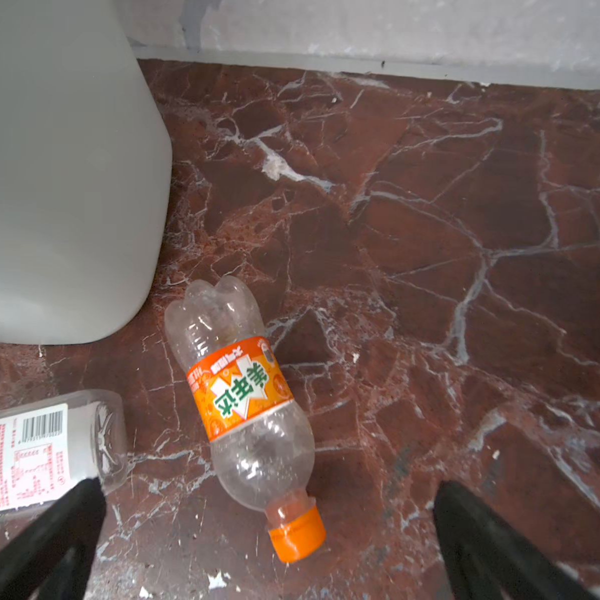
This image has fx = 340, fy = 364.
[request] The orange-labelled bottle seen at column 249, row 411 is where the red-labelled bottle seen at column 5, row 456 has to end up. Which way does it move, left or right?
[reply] Right
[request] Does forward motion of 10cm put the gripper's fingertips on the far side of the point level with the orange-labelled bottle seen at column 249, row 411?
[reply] Yes
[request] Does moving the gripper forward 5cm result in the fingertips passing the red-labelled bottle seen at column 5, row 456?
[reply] No
